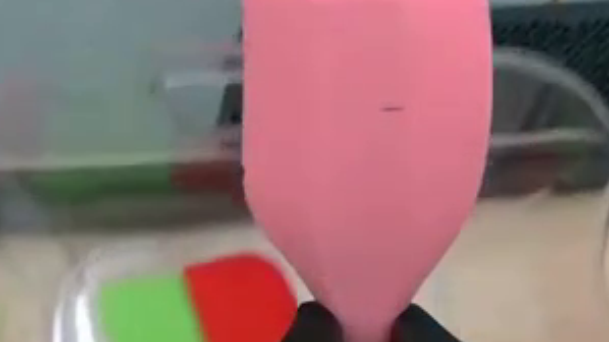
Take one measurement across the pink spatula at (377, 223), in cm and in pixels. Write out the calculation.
Actual size ≈ 2.9 cm
Endpoints: (259, 223), (461, 223)
Size in the image = 461 - 259 = 202 px
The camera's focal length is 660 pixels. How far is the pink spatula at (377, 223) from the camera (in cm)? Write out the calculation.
Distance from the camera = focal length × actual size / size in the image = 660 × 2.9 / 202 = 9.5 cm
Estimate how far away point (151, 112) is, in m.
0.223
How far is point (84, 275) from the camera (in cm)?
21.8
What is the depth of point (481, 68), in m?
0.094
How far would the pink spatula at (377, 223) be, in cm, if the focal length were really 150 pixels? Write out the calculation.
Distance from the camera = focal length × actual size / size in the image = 150 × 2.9 / 202 = 2.2 cm
